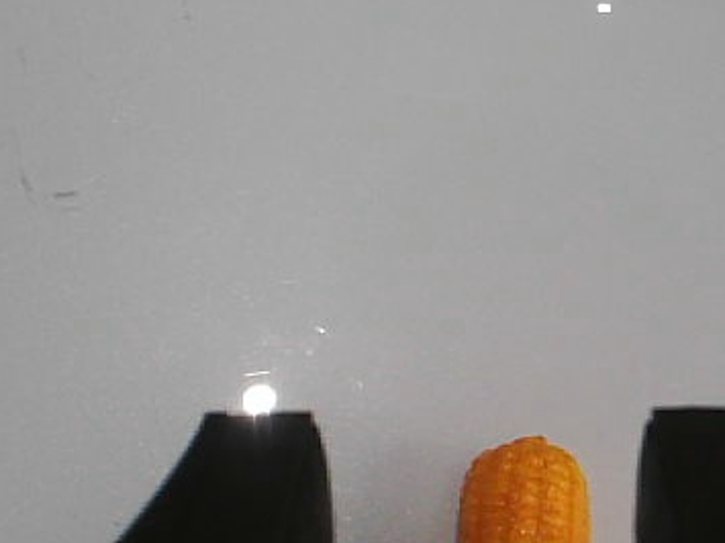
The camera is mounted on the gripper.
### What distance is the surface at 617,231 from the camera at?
about 449 millimetres

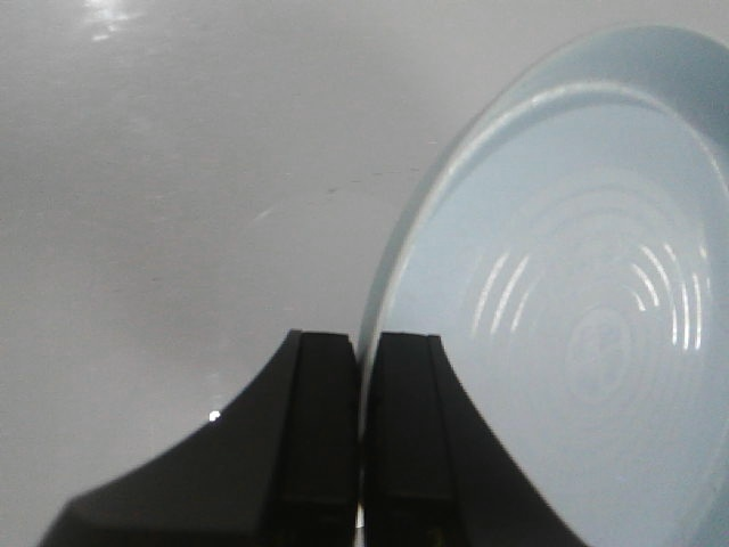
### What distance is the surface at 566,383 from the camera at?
about 164 millimetres

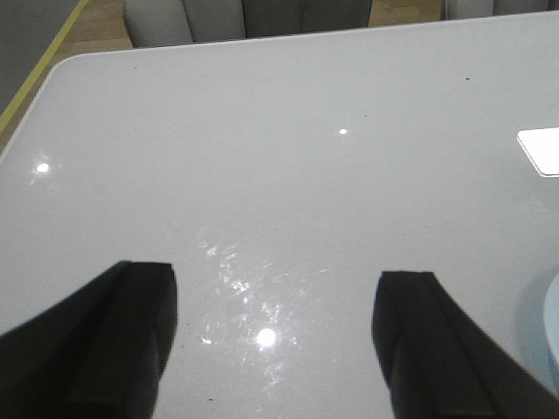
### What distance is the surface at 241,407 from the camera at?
about 371 millimetres

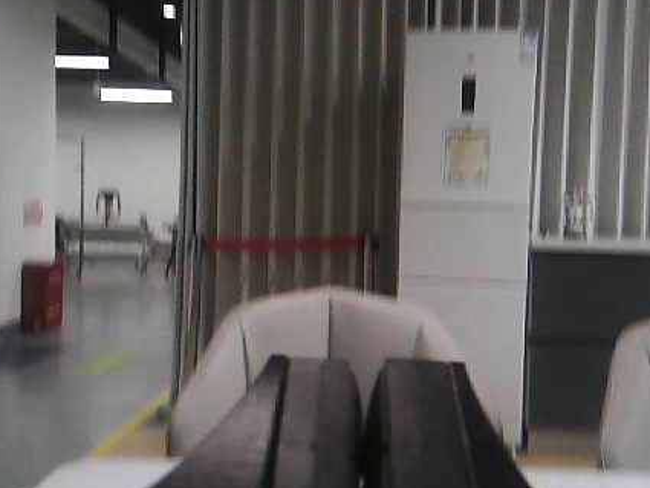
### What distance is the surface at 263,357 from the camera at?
about 1162 millimetres

